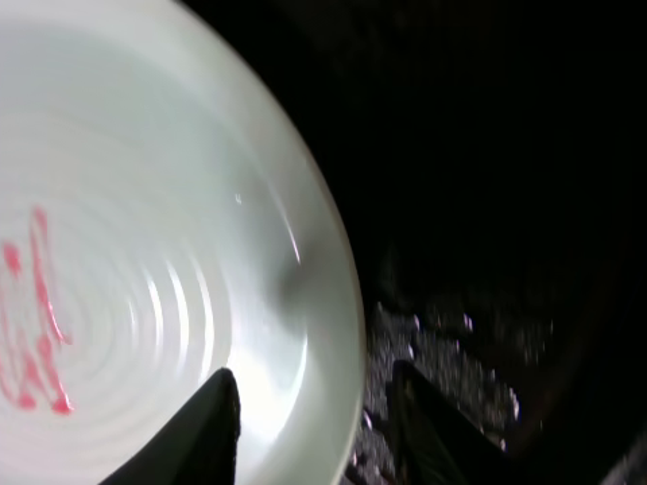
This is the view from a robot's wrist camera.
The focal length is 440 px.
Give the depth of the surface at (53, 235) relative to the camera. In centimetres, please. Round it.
12 centimetres
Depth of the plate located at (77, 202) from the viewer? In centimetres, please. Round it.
12 centimetres
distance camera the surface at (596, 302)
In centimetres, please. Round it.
11 centimetres
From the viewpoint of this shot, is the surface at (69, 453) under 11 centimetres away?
no
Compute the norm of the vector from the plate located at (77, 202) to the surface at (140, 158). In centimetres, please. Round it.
2 centimetres
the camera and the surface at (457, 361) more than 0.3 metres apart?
no
